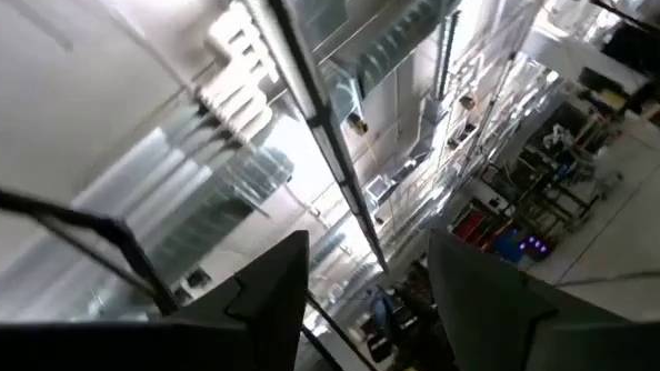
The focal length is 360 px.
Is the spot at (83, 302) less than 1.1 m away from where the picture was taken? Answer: no
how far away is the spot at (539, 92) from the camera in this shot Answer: That's 4.46 m.
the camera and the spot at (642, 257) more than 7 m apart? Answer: no
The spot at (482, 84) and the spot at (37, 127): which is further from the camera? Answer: It's the spot at (482, 84).
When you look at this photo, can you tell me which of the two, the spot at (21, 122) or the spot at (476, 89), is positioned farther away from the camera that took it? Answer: I'd go with the spot at (476, 89).
